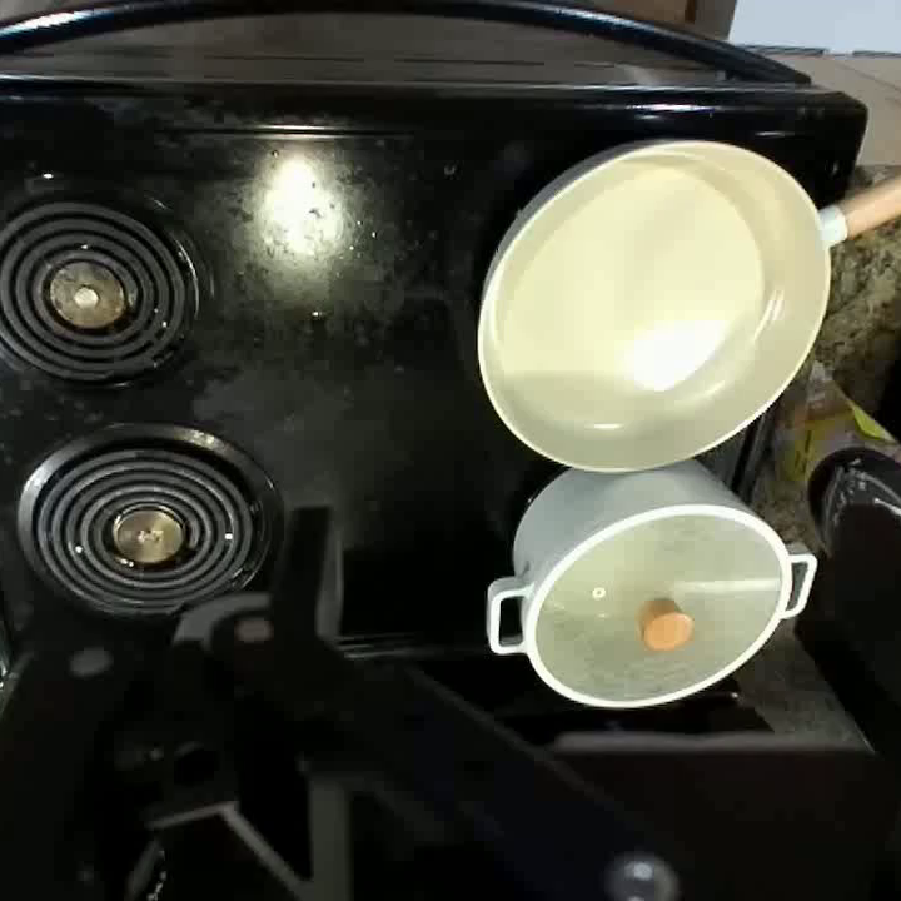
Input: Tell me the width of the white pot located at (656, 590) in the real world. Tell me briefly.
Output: Best guess: 260 millimetres.
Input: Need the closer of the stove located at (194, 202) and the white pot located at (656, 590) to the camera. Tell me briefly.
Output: Should be the stove.
